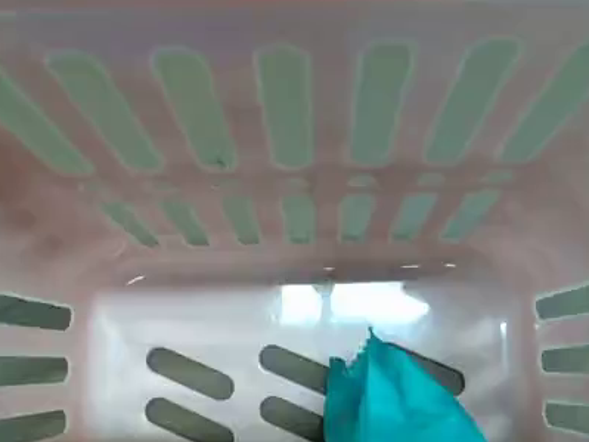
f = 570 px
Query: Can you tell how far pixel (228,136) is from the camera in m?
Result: 0.119 m.
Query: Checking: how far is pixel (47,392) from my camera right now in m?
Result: 0.174 m.
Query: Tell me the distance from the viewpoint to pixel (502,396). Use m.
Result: 0.196 m.
